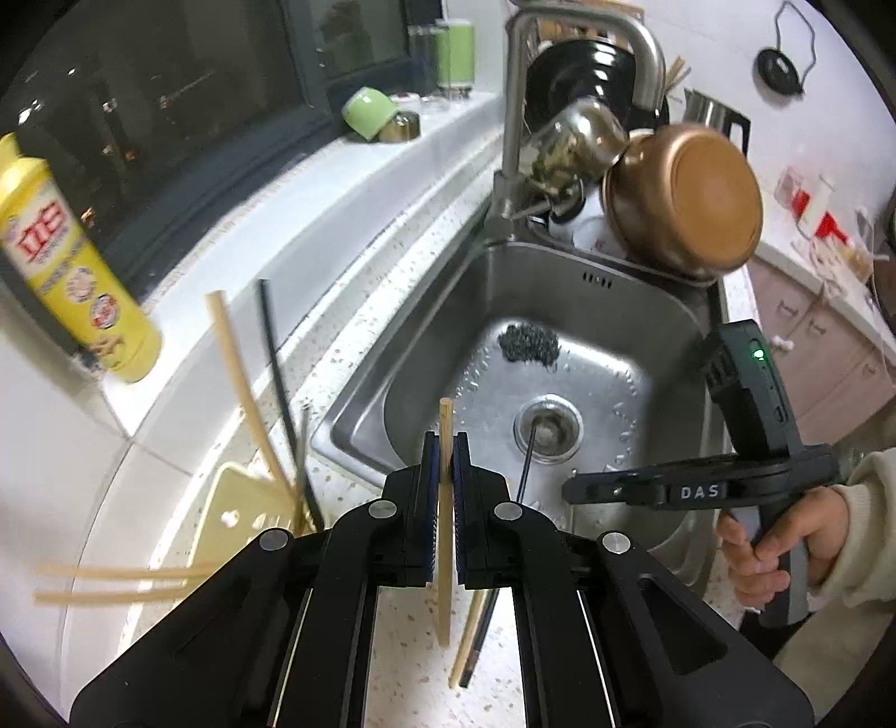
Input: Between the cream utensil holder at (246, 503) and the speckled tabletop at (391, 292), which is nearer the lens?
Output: The cream utensil holder.
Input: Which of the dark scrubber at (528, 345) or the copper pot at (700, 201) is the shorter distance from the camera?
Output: The copper pot.
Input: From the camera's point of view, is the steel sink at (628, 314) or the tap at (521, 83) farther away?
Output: The steel sink.
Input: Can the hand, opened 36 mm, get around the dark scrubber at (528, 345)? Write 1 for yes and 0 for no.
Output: 0
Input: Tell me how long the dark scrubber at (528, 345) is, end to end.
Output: Approximately 112 mm.
